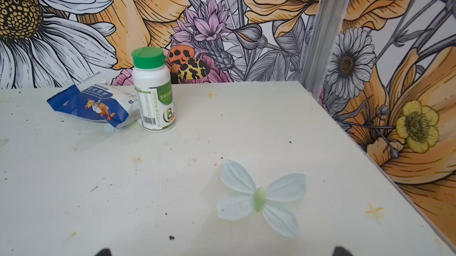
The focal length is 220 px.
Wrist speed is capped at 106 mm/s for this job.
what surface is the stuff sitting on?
A white tabletop

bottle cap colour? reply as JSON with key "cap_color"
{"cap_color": "green"}

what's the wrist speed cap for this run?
106 mm/s

Let's figure out how wide the upright bottle seen at [152, 90] is. (in inches) Round it. Reply in plain English.
Around 2 in across.

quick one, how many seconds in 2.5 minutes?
150 seconds

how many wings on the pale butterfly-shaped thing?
It has four wings.

Give the depth of the packet seen at [91, 104] relative to the camera. (in inches) Round it. Reply in plain English.
About 13 in from the camera.

